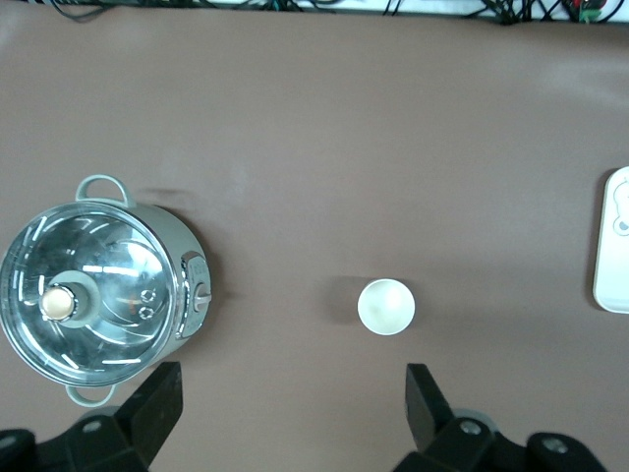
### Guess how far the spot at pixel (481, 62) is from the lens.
58.1 cm from the camera.

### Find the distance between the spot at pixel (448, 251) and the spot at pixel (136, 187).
Roughly 50.9 cm in a straight line.

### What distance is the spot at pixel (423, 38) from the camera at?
The spot at pixel (423, 38) sits about 58.4 cm away.

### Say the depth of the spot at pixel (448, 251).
About 59.2 cm from the camera.

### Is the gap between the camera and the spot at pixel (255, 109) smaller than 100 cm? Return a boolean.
true

